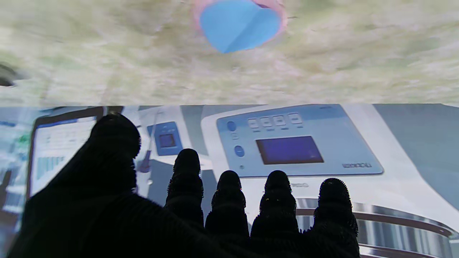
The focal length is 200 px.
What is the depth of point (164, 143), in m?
0.559
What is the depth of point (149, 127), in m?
0.590
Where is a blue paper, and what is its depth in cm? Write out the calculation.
Position in the image: (240, 25)
Endpoints: (203, 30), (280, 17)
Apparent size = √((280 - 203)² + (30 - 17)²) = 78 px
Real size ≈ 7.7 cm
Distance from the camera = focal length · real size / apparent size = 200 · 7.7 / 78 = 19.7 cm
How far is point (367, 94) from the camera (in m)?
0.350
